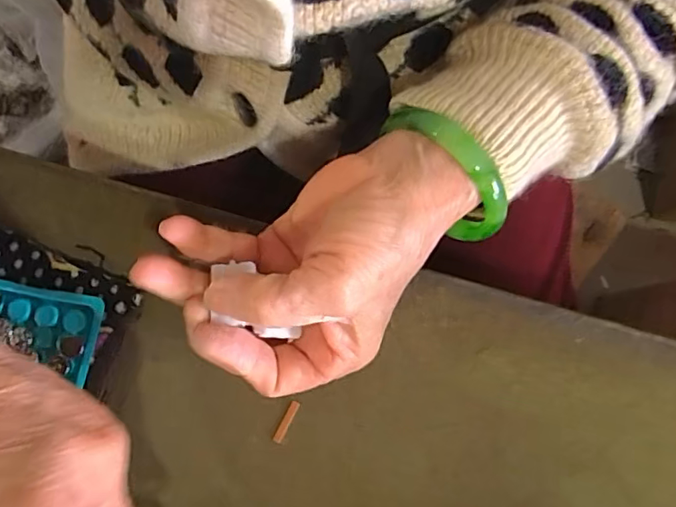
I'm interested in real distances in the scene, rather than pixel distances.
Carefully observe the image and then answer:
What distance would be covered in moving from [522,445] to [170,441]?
17.4cm

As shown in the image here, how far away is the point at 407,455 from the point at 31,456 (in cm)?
16.5

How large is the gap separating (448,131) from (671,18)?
123 millimetres

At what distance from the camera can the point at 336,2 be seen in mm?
227

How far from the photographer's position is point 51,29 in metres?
0.907

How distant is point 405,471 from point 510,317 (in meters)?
0.092

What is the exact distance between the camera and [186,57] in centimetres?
31.0

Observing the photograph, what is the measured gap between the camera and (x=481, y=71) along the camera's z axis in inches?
9.99

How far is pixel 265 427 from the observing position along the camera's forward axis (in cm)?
26.9

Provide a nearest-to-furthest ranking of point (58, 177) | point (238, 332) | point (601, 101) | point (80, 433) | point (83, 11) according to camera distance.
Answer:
point (80, 433), point (238, 332), point (601, 101), point (58, 177), point (83, 11)

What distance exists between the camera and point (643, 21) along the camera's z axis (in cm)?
25.1

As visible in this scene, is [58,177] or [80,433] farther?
[58,177]

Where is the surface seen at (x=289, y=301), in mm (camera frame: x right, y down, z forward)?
(-18, 18, 197)

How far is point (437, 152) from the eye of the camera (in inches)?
9.11

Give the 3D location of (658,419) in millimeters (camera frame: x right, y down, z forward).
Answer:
(154, 80, 259)

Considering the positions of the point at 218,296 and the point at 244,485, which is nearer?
the point at 218,296

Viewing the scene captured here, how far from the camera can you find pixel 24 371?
19.3 cm

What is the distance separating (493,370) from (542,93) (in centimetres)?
13.4

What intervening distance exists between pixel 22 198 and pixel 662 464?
0.358 meters

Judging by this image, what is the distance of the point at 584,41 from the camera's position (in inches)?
9.75

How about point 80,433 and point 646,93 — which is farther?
point 646,93

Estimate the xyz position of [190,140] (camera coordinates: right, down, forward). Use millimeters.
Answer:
(-99, -76, 353)

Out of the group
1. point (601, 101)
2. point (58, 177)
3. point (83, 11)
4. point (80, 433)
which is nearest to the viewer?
point (80, 433)
